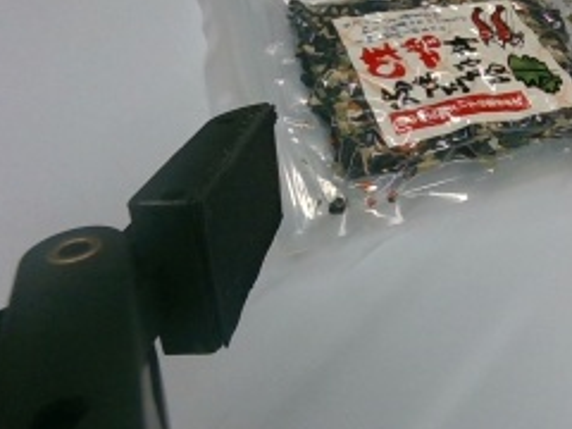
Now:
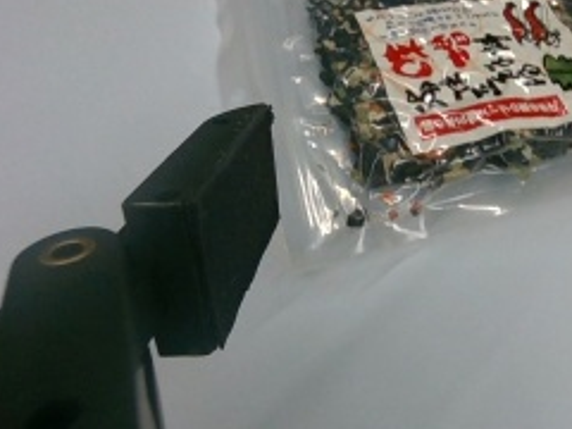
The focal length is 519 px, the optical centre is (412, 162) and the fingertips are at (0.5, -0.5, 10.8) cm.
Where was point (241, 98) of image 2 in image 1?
[228, 100]
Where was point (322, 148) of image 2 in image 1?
[305, 144]
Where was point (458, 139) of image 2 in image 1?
[430, 132]
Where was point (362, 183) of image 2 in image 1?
[342, 174]
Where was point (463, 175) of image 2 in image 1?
[435, 165]
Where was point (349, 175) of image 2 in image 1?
[330, 167]
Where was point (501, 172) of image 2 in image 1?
[470, 161]
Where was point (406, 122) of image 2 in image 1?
[382, 118]
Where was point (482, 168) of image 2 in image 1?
[452, 158]
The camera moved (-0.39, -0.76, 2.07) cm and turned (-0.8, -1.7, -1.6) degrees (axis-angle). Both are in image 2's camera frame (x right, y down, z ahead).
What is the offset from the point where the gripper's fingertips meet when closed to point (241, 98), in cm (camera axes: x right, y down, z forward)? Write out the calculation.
In image 1: (228, 100)
Lens distortion: small
With the camera's turn undone = (228, 100) rotated by (0.8, 1.7, 1.6) degrees = (247, 88)
Parallax in y = 88 − 98 = -10 px
Pixels from centre = 88 − 162 = -74 px
Depth = (focal length × move down − pixels from centre × move ahead) ÷ parallax = (519 × (-0.76) − (-74) × 2.07) ÷ (-10) = (-394.44 − (-153.18)) ÷ (-10) = -241.26 ÷ (-10) = 24.1 cm
Right of the camera = (x − centre x) × depth ÷ focal length = (241 − 412) × 24.1 ÷ 519 = -7.9 cm
Down from the camera = (y − centre y) × depth ÷ focal length = (98 − 162) × 24.1 ÷ 519 = -3.0 cm
Offset = (right, down, depth) − fingertips = (-7.9, -3.0, 24.1) − (0.5, -0.5, 10.8) = (-8.4, -2.5, 13.3) cm
If I closed now, would that point be between the fingertips? no
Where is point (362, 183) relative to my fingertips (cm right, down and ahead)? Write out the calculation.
In image 1: (342, 174)
Lens distortion: small
With the camera's turn undone = (342, 174) rotated by (0.8, 1.7, 1.6) degrees = (357, 165)
Parallax in y = 165 − 183 = -18 px
Pixels from centre = 165 − 162 = 3 px
Depth = (focal length × move down − pixels from centre × move ahead) ÷ parallax = (519 × (-0.76) − 3 × 2.07) ÷ (-18) = (-394.44 − 6.21) ÷ (-18) = -400.65 ÷ (-18) = 22.3 cm
Right of the camera = (x − centre x) × depth ÷ focal length = (362 − 412) × 22.3 ÷ 519 = -2.1 cm
Down from the camera = (y − centre y) × depth ÷ focal length = (183 − 162) × 22.3 ÷ 519 = 0.9 cm
Offset = (right, down, depth) − fingertips = (-2.1, 0.9, 22.3) − (0.5, -0.5, 10.8) = (-2.6, 1.4, 11.5) cm
If I closed now, would that point be between the fingertips? no
